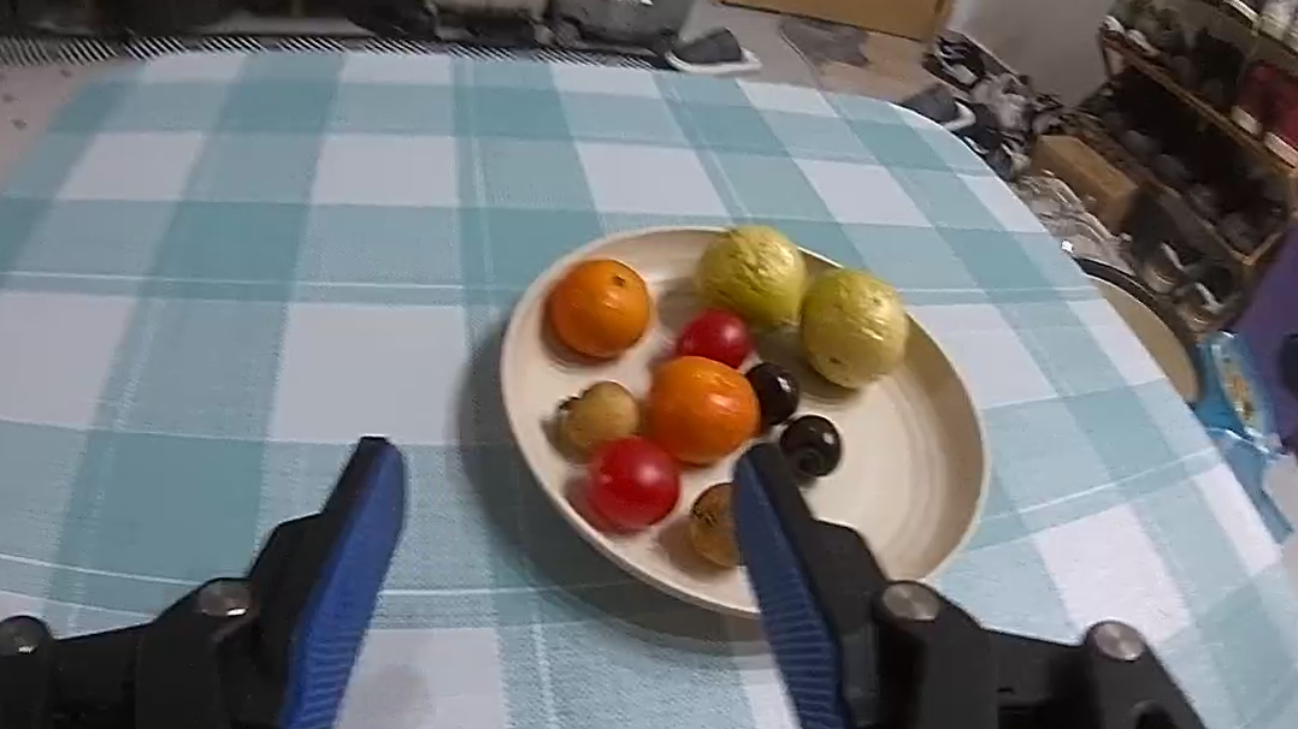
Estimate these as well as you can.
- Is the red tomato at (631, 478) more than 2 cm wide, edge to edge? (yes/no)
= Yes
